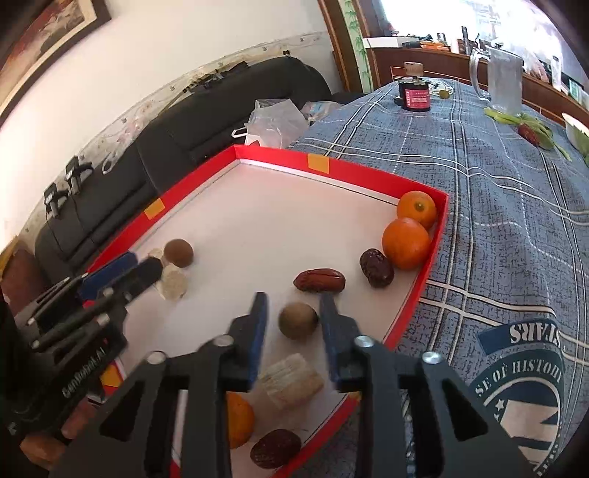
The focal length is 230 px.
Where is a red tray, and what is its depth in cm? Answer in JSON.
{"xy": [402, 319], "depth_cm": 10.1}
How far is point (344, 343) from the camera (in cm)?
7.8
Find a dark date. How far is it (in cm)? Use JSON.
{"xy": [376, 267], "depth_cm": 12.9}
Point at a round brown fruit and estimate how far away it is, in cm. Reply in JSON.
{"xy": [298, 321], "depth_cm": 11.1}
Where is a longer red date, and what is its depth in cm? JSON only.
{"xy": [319, 280], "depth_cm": 13.3}
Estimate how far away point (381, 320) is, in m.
0.12
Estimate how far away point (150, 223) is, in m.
0.23
